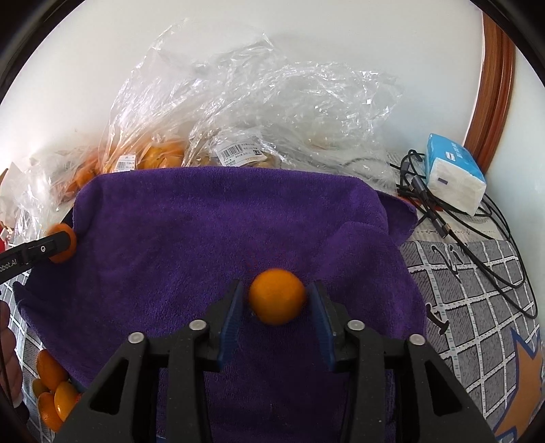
Shifting my gaze from the blue-and-white tissue pack to the small orange at column 277, row 294 in this shot, do my eyes move right or left?

left

To bring the camera into contact with one of the small orange at column 277, row 294 or the blue-and-white tissue pack, which needs more travel?

the blue-and-white tissue pack

If the photo were rotated 90 degrees clockwise, which would be further left: the small orange at column 277, row 294 or the blue-and-white tissue pack?

the small orange

Between the small orange at column 277, row 294 and the blue-and-white tissue pack, which has the larger pixel column number, counting from the image's left edge: the blue-and-white tissue pack or the small orange at column 277, row 294?

the blue-and-white tissue pack

If the robot shifts sideways to the camera's left, does it go toward or away from the purple towel at column 165, row 239?

toward

